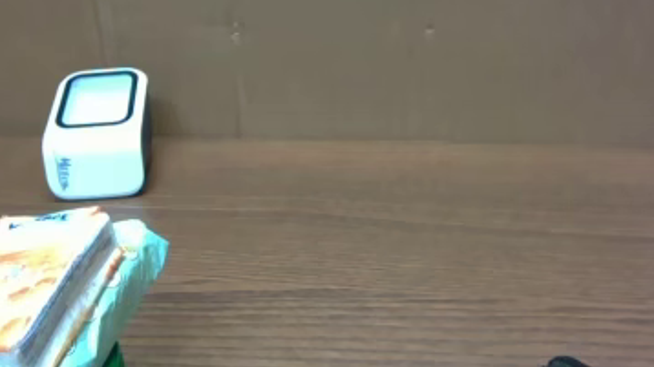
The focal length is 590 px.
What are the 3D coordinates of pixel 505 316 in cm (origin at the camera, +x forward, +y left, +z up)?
(38.7, -10.9, -8.3)

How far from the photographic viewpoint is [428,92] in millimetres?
607

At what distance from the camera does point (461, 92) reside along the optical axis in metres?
0.604

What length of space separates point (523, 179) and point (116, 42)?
433mm

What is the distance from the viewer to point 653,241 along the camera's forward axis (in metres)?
0.461

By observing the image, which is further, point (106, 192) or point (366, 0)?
point (366, 0)

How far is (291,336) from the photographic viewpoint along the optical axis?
1.210ft

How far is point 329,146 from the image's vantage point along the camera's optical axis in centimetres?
61.9

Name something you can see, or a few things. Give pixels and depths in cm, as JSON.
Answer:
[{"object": "scanner", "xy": [99, 130], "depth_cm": 50.8}]

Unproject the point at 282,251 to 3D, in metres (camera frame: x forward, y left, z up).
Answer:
(0.451, 0.035, -0.051)

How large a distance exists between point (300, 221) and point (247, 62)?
8.24 inches

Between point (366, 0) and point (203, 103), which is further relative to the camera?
point (203, 103)

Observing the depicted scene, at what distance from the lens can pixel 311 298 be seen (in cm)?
40.2

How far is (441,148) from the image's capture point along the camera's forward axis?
610 millimetres

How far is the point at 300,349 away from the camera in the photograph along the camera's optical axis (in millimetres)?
359

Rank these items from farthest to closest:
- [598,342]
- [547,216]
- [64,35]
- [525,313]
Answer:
1. [64,35]
2. [547,216]
3. [525,313]
4. [598,342]

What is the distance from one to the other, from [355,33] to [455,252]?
25.0 centimetres

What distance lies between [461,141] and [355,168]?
0.126 meters
